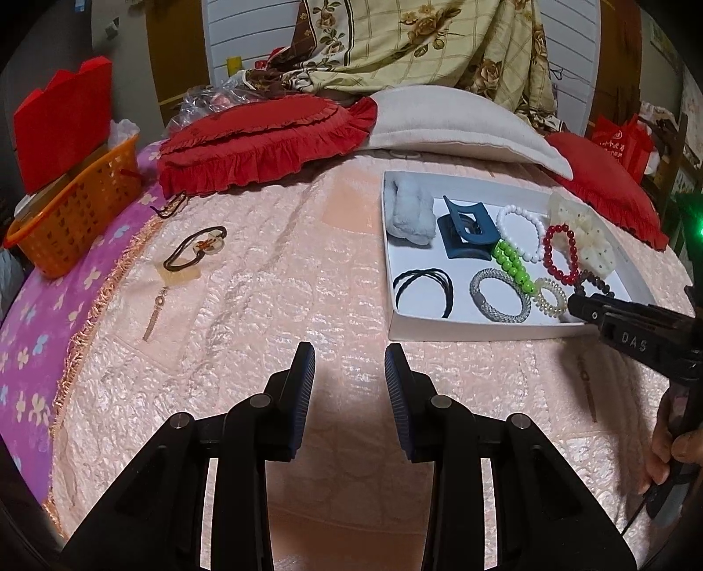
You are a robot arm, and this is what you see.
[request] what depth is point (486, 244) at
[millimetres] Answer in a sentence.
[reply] From the lens, point (486, 244) is about 231 mm away.
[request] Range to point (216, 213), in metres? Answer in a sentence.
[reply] From the viewpoint of this photo, point (216, 213) is 0.301 m away.
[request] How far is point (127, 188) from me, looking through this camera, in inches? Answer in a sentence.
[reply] The z-distance from the camera to point (127, 188) is 13.7 in.
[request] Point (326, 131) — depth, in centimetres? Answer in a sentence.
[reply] Looking through the camera, point (326, 131) is about 33.2 cm away.
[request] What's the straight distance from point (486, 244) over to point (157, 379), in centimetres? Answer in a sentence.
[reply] From point (486, 244) to point (157, 379) it is 30.5 cm.
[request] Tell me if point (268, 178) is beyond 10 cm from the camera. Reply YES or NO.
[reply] YES
